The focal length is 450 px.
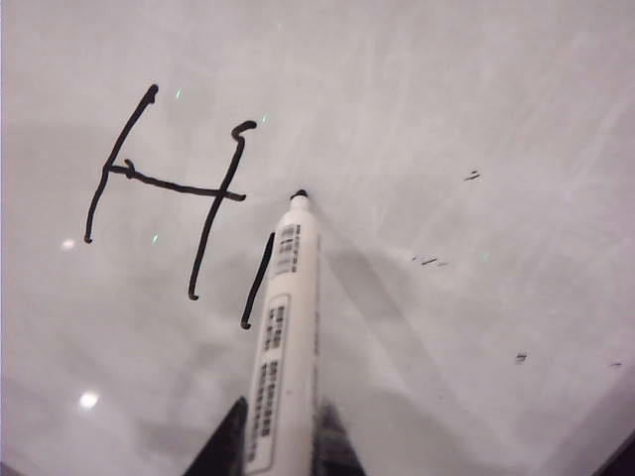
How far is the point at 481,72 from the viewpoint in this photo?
14.1 cm

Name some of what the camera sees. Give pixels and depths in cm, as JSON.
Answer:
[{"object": "whiteboard", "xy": [476, 89], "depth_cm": 14.3}]

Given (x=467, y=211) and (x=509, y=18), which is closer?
(x=509, y=18)

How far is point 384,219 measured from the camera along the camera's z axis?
0.164 m

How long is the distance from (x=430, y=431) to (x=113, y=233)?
159mm

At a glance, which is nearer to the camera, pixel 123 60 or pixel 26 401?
pixel 123 60

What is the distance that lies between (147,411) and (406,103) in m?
0.190

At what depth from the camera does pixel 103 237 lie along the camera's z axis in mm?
197

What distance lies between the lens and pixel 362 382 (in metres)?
0.190

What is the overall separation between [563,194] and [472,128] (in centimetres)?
3.6

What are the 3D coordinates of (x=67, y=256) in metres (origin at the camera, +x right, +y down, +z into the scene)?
(-0.115, 0.009, 0.205)

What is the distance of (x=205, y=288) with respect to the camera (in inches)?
7.60

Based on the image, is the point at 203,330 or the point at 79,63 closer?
the point at 79,63

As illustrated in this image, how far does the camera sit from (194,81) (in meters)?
0.164

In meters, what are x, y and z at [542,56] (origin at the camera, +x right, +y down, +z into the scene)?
(0.065, -0.054, 0.136)

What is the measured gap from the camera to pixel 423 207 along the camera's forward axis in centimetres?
15.9

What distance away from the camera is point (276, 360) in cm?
9.8

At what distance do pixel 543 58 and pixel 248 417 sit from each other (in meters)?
0.129
